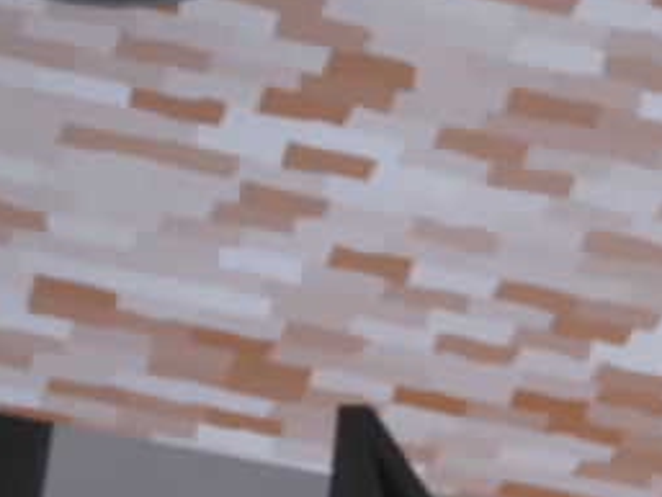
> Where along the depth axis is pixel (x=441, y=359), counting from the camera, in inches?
20.8 inches.
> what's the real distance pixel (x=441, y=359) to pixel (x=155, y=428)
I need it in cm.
12.6 centimetres.
